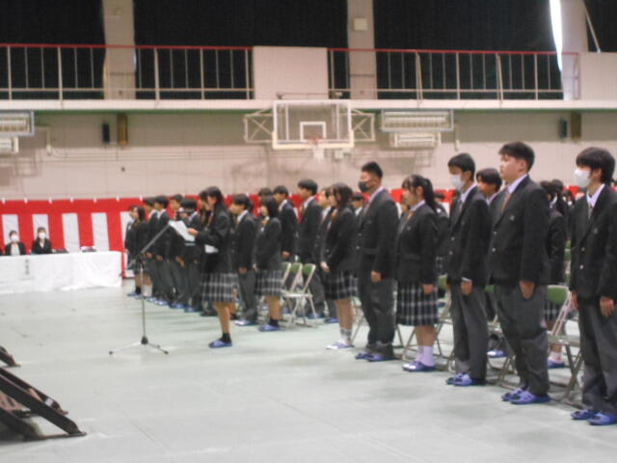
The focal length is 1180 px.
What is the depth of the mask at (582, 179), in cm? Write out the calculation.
Edges: (582, 168), (582, 188)
Physical size ≈ 11.7 cm
Apparent size = 188 − 168 = 20 px
Distance from the camera = focal length × physical size ÷ apparent size = 1180 × 11.7 ÷ 20 = 690.3 cm
